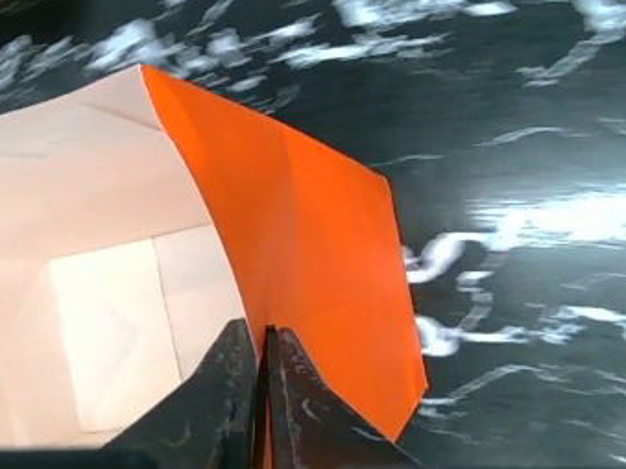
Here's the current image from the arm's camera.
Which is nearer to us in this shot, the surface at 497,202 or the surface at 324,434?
The surface at 324,434
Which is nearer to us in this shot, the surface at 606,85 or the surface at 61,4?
The surface at 606,85
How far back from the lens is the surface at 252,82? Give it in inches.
16.0 inches
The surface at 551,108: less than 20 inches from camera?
Yep
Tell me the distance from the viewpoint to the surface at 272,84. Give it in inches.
15.9 inches
